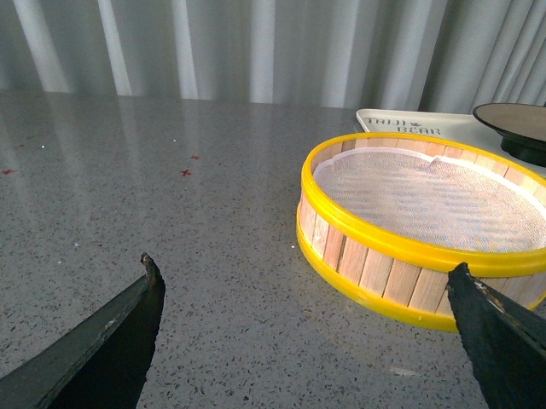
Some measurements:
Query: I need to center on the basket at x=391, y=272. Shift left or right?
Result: Right.
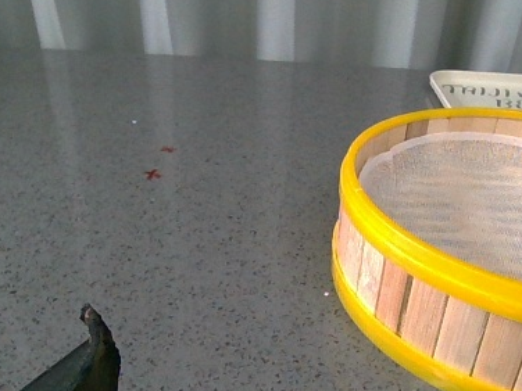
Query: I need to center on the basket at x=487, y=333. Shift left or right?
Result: Right.
